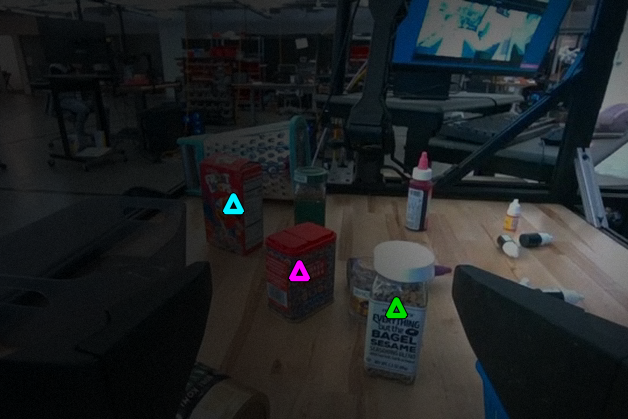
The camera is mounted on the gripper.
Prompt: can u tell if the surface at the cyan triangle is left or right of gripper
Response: left

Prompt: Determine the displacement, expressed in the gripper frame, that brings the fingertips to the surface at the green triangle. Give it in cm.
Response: 6.7 cm to the right, then 11.9 cm down, then 16.3 cm forward

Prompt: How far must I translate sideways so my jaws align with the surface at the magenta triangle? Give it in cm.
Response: 1.2 cm to the left

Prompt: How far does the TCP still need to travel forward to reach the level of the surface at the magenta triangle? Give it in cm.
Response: approximately 24.2 cm

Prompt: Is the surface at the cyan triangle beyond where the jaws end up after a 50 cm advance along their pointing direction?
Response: no

